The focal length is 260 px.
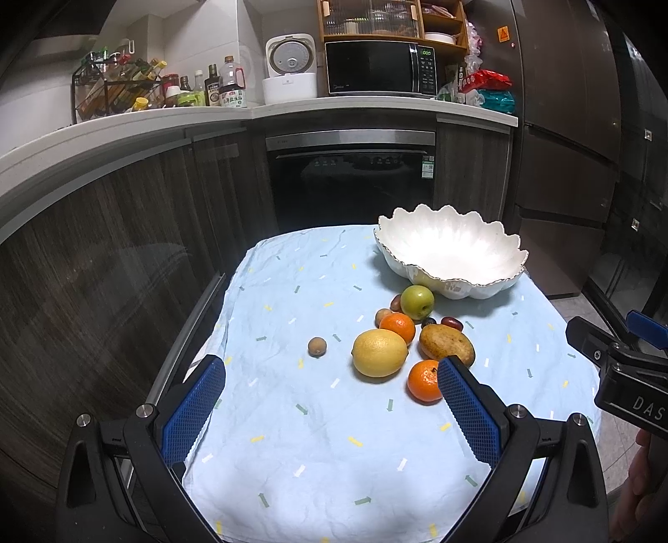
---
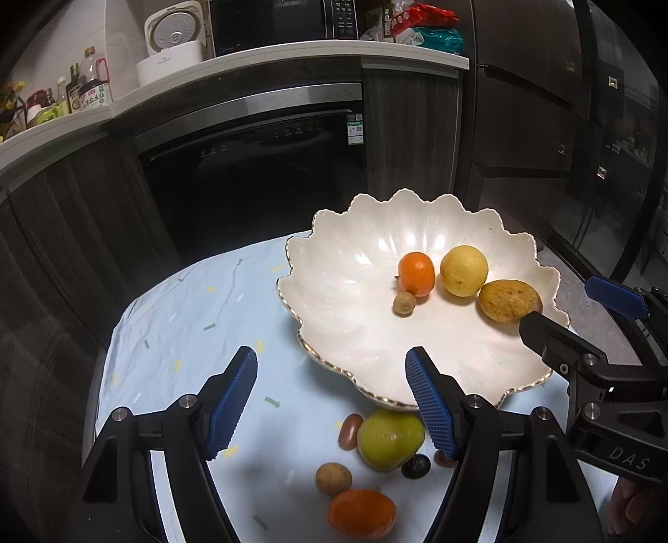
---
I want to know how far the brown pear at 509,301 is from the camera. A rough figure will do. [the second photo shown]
20 cm
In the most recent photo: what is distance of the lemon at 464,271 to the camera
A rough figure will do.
23 cm
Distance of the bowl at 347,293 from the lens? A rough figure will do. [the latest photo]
28 cm
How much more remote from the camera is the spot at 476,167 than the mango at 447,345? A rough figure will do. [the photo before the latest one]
51 cm
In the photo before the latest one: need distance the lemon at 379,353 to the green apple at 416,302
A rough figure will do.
11 cm
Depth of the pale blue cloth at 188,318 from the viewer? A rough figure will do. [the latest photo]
28 cm
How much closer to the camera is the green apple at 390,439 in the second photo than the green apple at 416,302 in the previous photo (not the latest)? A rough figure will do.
19 cm
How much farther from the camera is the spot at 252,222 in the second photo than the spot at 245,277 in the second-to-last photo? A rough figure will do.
24 cm
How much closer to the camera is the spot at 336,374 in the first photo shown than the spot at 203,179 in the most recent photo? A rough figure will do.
28 cm
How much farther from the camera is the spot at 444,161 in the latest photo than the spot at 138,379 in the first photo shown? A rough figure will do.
43 cm
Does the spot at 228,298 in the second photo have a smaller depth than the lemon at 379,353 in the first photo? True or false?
false
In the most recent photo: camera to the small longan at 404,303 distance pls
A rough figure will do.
25 cm
